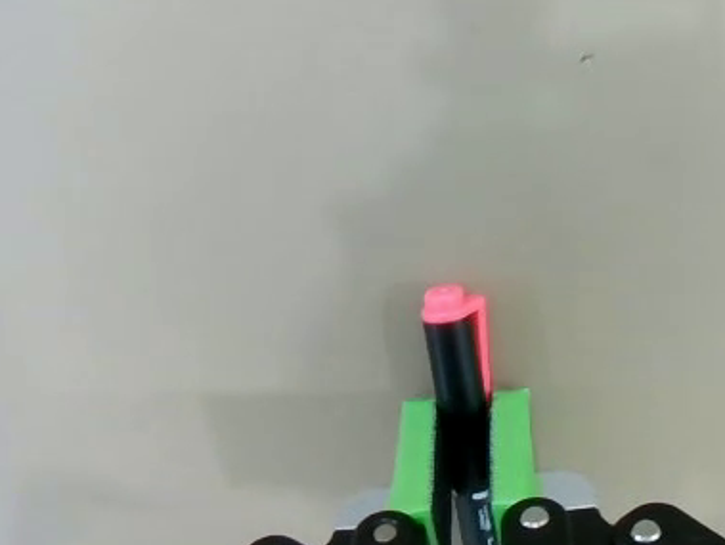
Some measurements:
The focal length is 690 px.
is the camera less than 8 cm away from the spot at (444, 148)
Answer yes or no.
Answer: No
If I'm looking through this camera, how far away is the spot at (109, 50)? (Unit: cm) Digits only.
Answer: 15.2
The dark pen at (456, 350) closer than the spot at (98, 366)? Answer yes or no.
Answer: Yes
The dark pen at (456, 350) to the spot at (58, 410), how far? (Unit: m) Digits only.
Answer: 0.122
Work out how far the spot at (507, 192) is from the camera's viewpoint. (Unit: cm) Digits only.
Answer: 14.3
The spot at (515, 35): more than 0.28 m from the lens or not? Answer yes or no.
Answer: No
